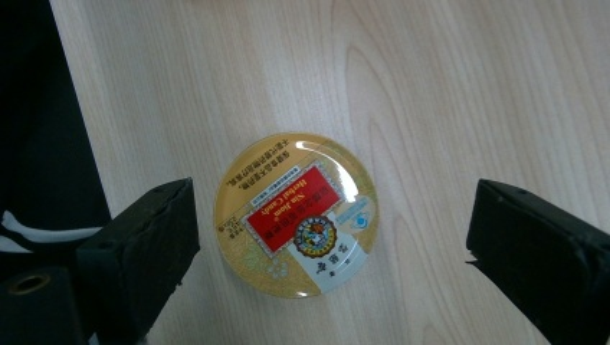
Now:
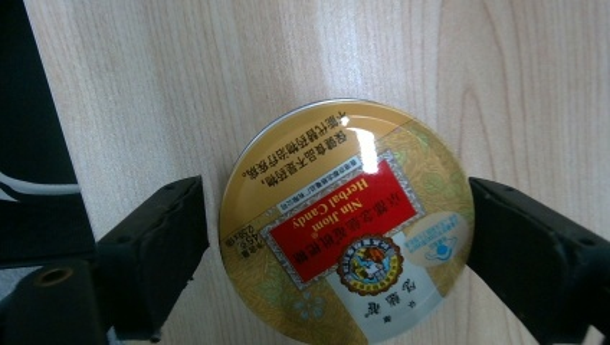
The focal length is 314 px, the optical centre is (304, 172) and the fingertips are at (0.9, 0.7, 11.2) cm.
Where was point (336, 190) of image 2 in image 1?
[287, 188]
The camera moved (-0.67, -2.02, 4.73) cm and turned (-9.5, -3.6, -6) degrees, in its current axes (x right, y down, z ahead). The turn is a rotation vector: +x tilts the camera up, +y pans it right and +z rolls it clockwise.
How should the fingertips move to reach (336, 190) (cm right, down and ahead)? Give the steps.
Match in image 1: (287, 188)
Lens distortion: small
Corrected for the turn = (287, 188) rotated by (9.5, 3.6, 6) degrees = (308, 135)
Parallax in y = 135 - 190 = -55 px
Pixels from centre = 135 - 172 = -37 px
Depth = (focal length * move down - pixels from centre * move ahead) / parallax = (314 * (-2.02) - (-37) * 4.73) / (-55) = (-634.28 - (-175.01)) / (-55) = -459.27 / (-55) = 8.4 cm
Right of the camera = (x - centre x) * depth / focal length = (336 - 304) * 8.4 / 314 = 0.9 cm
Down from the camera = (y - centre y) * depth / focal length = (190 - 172) * 8.4 / 314 = 0.5 cm
Offset = (right, down, depth) - fingertips = (0.9, 0.5, 8.4) - (0.9, 0.7, 11.2) = (0.0, -0.2, -2.8) cm
Between the fingers? maybe
